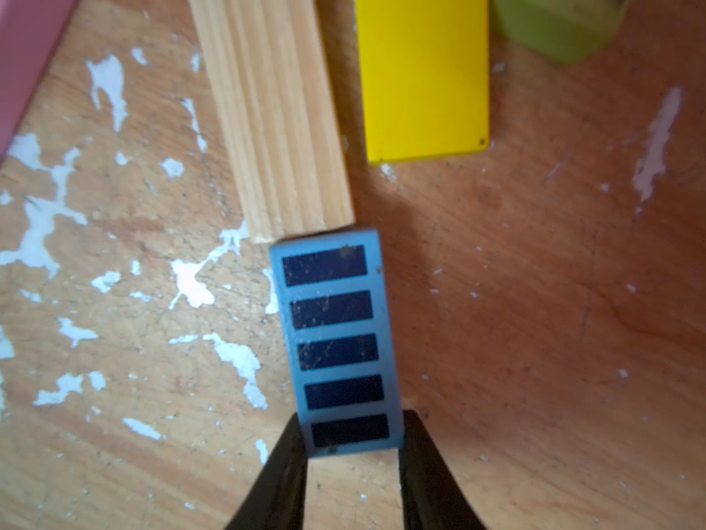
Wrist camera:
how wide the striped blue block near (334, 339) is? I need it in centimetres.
2.9 cm
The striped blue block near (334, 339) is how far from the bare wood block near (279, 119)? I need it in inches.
2.3 in
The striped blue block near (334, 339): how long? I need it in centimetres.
6.0 cm
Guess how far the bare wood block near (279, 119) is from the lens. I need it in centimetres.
7.8 cm
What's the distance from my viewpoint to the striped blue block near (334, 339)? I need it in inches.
3.3 in
